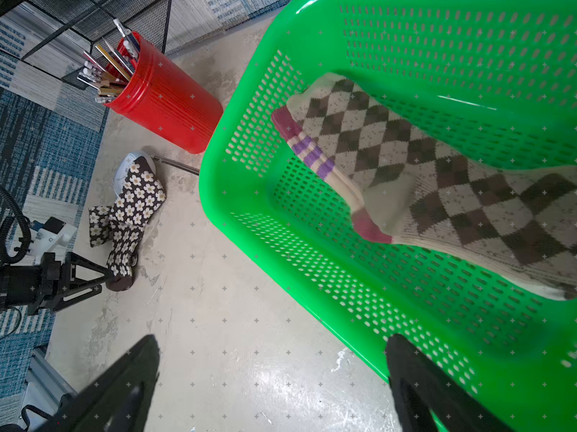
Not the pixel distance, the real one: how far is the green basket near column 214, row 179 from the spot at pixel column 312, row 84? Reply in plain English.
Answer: The segment joining the green basket near column 214, row 179 and the spot at pixel column 312, row 84 has a length of 16.5 centimetres.
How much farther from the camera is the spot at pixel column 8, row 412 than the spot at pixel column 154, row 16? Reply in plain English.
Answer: The range offset of the spot at pixel column 8, row 412 beyond the spot at pixel column 154, row 16 is 11.9 centimetres.
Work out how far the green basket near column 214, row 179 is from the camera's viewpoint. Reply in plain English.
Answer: The green basket near column 214, row 179 has a depth from the camera of 28.5 centimetres.
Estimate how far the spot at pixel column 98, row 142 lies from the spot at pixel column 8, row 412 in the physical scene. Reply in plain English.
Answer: From the spot at pixel column 8, row 412 to the spot at pixel column 98, row 142 it is 69.7 centimetres.
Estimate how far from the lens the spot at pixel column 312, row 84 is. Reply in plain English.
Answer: The spot at pixel column 312, row 84 lies at roughly 30.5 centimetres from the camera.
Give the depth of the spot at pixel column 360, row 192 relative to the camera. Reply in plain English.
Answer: The z-distance from the camera to the spot at pixel column 360, row 192 is 25.7 centimetres.
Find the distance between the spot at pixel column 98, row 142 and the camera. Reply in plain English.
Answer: The image puts the spot at pixel column 98, row 142 at a depth of 69.6 centimetres.
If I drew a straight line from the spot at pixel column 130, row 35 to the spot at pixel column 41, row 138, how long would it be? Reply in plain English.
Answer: The actual distance between the spot at pixel column 130, row 35 and the spot at pixel column 41, row 138 is close to 52.3 centimetres.
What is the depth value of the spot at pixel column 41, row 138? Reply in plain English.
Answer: From where the picture was taken, the spot at pixel column 41, row 138 is about 57.9 centimetres away.
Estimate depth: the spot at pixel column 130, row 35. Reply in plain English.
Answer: The estimated depth of the spot at pixel column 130, row 35 from the camera is 29.2 centimetres.
